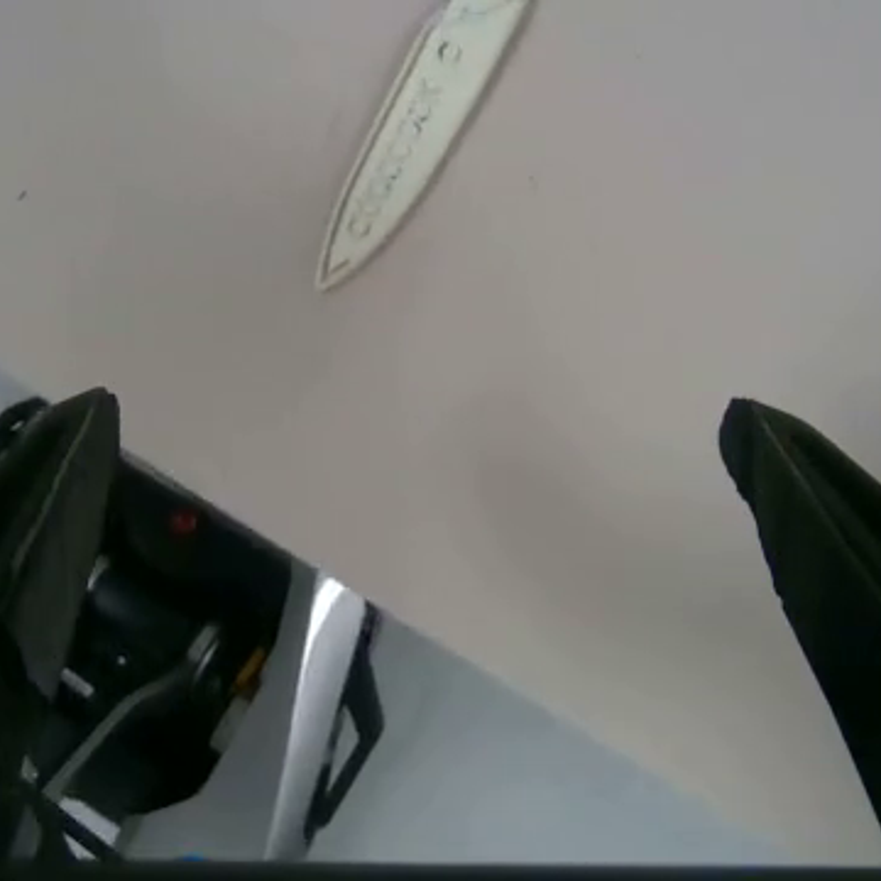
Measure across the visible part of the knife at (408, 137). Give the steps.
True span ≈ 2.9 cm
Edges: (374, 119), (446, 157)
Span in pixels = √((446 - 374)² + (157 - 119)²) = 81 px
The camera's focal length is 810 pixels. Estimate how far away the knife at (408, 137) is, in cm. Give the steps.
Distance = focal length · true span / span in pixels = 810 · 2.9 / 81 = 29.0 cm
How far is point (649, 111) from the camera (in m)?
0.272
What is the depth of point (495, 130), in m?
0.278
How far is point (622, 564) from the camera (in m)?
0.267
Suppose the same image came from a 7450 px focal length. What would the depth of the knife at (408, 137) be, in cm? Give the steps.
Distance = focal length · true span / span in pixels = 7450 · 2.9 / 81 = 266.7 cm
